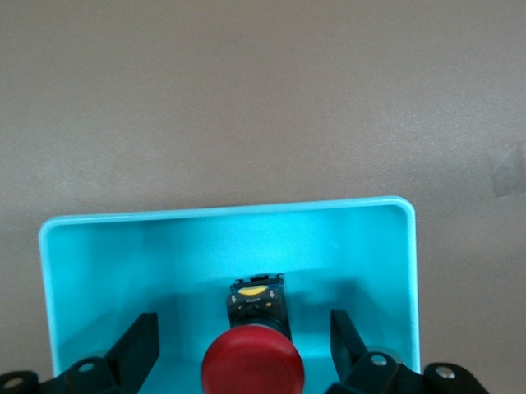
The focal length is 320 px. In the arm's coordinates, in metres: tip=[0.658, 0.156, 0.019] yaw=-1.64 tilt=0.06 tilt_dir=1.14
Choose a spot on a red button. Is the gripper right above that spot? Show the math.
Red button: at (253, 373)
Where the gripper would land: (245, 320)
Error right in the image ≈ 0.009 m
Error up in the image ≈ 0.004 m
Image right, in the arm's axes = (cos(yaw), sin(yaw)) = (cos(-1.64), sin(-1.64)) = (-0.069, -0.998)
Image up, in the arm's axes = (-sin(yaw), cos(yaw)) = (0.998, -0.069)
Move = error right * image right + error up * image up = 0.009 * (-0.069, -0.998) + 0.004 * (0.998, -0.069) = (0.003, -0.009) m
Goal = tip + move = (0.658, 0.156) + (0.003, -0.009) = (0.661, 0.147) m
Distance to move = sqrt(0.003^2 + (-0.009)^2) = 0.009 m
Lined up (within 0.02 m)? 0.009 < 0.02, so yes
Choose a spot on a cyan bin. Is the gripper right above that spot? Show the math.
Cyan bin: at (222, 246)
Where the gripper would land: (245, 320)
Error right in the image ≈ -0.016 m
Error up in the image ≈ 0.033 m
Image right, in the arm's axes = (cos(yaw), sin(yaw)) = (cos(-1.64), sin(-1.64)) = (-0.069, -0.998)
Image up, in the arm's axes = (-sin(yaw), cos(yaw)) = (0.998, -0.069)
Move = error right * image right + error up * image up = -0.016 * (-0.069, -0.998) + 0.033 * (0.998, -0.069) = (0.034, 0.014) m
Goal = tip + move = (0.658, 0.156) + (0.034, 0.014) = (0.692, 0.170) m
Distance to move = sqrt(0.034^2 + 0.014^2) = 0.037 m
Lined up (within 0.02 m)? 0.037 >= 0.02, so no
